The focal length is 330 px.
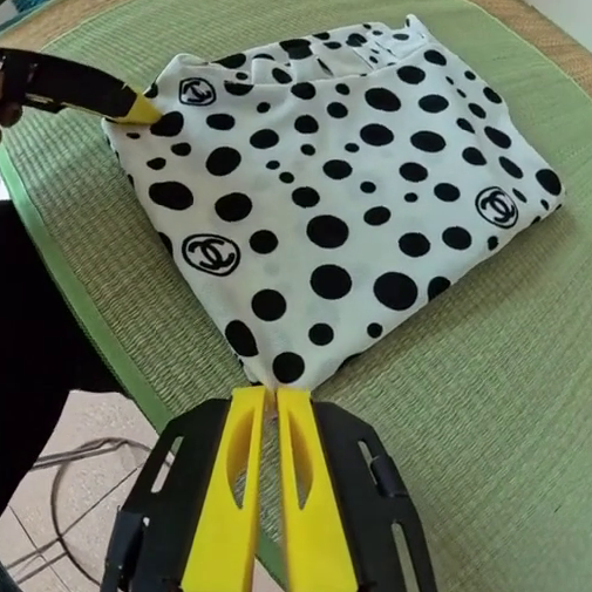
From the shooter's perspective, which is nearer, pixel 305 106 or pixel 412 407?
pixel 412 407

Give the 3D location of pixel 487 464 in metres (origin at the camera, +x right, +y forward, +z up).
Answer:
(0.145, 0.197, -0.112)

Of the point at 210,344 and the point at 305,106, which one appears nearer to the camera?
the point at 210,344

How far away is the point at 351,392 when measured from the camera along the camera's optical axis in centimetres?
20.8

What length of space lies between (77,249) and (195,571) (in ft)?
0.864

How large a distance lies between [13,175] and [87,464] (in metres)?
0.882

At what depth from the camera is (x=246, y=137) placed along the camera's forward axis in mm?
269

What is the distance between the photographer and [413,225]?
0.248 metres

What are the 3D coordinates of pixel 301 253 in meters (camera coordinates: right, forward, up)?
(0.004, 0.236, 0.030)

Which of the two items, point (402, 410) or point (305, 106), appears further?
point (305, 106)

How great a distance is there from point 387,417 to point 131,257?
21.7 centimetres

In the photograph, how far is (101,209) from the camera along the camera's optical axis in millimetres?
249

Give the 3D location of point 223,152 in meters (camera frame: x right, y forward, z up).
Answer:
(-0.055, 0.261, 0.119)

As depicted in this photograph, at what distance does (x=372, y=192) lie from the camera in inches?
10.17

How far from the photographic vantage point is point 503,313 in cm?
24.0

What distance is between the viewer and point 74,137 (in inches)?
11.23

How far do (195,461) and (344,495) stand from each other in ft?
0.134

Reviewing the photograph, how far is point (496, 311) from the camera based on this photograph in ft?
0.788

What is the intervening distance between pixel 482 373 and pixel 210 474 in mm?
220

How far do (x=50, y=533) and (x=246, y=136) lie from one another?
123.6cm

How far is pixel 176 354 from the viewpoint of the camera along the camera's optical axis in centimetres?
21.1
